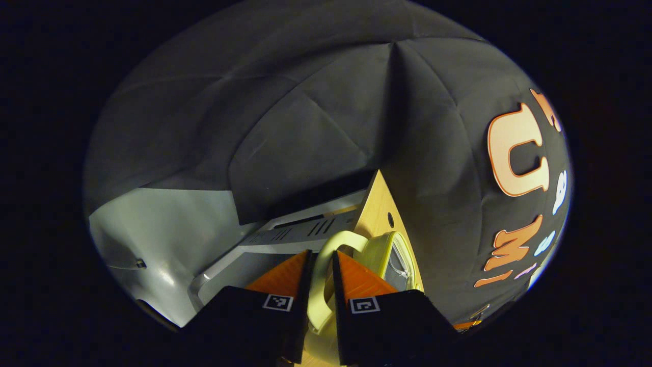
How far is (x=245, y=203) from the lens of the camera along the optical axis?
0.76 meters

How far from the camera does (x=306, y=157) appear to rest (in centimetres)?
58.0

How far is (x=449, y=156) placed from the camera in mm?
374

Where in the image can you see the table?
(379, 204)

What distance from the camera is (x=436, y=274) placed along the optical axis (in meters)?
0.62

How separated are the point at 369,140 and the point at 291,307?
0.57 metres

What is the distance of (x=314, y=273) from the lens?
0.413 ft

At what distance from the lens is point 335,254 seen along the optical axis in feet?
0.46

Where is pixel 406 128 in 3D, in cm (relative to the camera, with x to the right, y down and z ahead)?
(26.4, -21.4, 45.0)

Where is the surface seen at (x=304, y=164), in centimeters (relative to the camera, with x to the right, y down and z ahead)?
(-7.6, -9.2, 60.5)

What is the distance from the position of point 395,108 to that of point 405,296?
21.62 inches

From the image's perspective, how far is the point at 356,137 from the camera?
0.54 metres

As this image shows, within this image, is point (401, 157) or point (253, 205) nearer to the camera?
point (401, 157)

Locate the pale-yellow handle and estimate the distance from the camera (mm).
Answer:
(326, 265), 135 mm

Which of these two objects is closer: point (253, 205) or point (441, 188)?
point (441, 188)

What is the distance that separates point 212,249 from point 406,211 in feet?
3.10

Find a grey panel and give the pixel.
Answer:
(285, 234)

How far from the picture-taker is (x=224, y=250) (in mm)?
687

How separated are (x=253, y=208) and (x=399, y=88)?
87.0 cm

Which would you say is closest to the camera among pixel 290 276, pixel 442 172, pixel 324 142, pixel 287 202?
pixel 290 276
